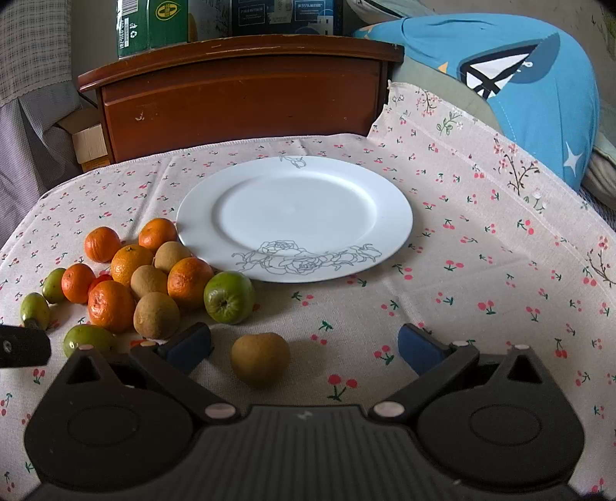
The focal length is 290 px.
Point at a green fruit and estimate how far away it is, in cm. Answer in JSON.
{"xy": [230, 291], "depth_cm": 14.7}
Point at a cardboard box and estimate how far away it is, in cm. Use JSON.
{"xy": [251, 16], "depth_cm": 44.6}
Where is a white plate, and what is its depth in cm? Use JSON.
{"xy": [292, 220], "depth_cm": 23.8}
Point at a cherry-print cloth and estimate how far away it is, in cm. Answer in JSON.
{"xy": [505, 258], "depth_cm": 20.2}
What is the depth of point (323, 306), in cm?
16.9
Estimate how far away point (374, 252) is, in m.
0.191
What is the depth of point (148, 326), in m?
0.134
